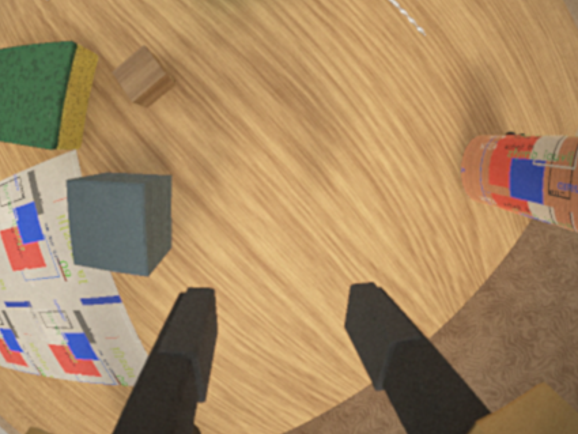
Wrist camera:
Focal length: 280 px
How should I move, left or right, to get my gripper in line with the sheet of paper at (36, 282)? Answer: Left.
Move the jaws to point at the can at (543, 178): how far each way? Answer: Right by 5.6 inches, then up by 1.9 inches.
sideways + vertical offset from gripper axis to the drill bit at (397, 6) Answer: Right by 3.7 inches, then up by 6.5 inches.
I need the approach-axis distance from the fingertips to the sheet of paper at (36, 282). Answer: 3.4 inches.
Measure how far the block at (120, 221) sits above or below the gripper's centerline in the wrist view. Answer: Up by 0.9 inches.
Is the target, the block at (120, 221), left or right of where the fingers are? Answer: Left.
